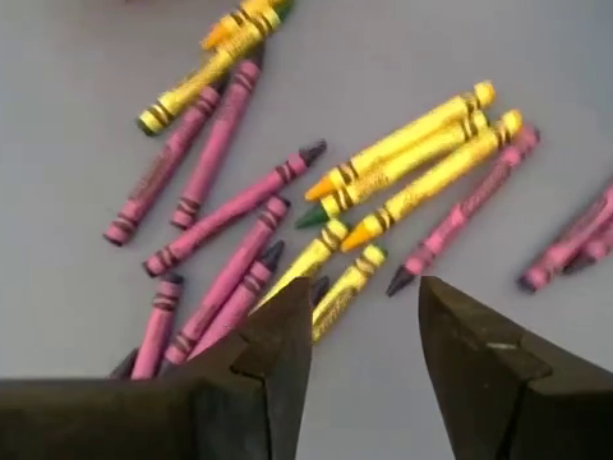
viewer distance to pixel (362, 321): 16.7 cm
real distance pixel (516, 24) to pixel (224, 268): 16.8 cm
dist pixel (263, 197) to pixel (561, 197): 12.4 cm
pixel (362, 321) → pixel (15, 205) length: 16.2 cm
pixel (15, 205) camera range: 19.2 cm
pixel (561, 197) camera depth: 16.6 cm
